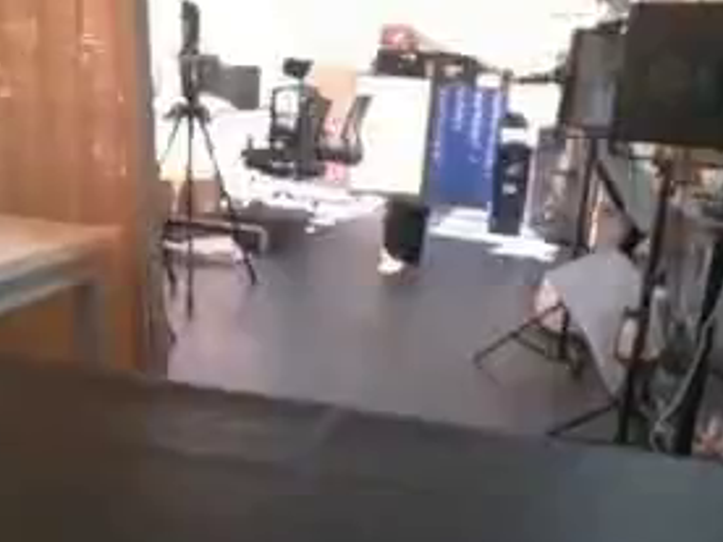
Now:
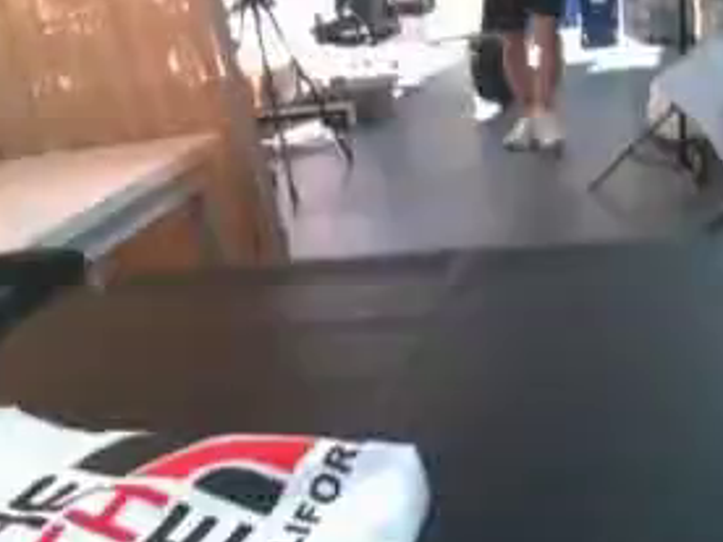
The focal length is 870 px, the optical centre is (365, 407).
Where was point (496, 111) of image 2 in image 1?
[399, 267]
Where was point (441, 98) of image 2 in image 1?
[351, 244]
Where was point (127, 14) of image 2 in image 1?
[58, 92]
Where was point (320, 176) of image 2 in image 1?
[221, 291]
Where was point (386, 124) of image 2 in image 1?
[294, 256]
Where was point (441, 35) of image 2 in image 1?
[361, 187]
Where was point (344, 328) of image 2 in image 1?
[202, 460]
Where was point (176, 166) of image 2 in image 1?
[72, 250]
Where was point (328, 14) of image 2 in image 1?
[260, 142]
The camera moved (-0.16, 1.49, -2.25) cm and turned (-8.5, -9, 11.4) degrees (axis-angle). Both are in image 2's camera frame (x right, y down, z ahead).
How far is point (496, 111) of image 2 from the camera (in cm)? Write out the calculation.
Same point in image 1: (399, 267)
Lens distortion: small
Corrected for the turn = (399, 267) rotated by (8.5, 9, -11.4) degrees = (498, 109)
Parallax in x = 498 - 496 = 2 px, too small to triangulate
Depth by eye ~ 514.1 cm
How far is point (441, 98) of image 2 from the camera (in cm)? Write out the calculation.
Same point in image 1: (351, 244)
Lens distortion: small
Corrected for the turn = (351, 244) rotated by (8.5, 9, -11.4) degrees = (443, 97)
Parallax in x = 443 - 441 = 2 px, too small to triangulate
Depth by eye ~ 585.7 cm
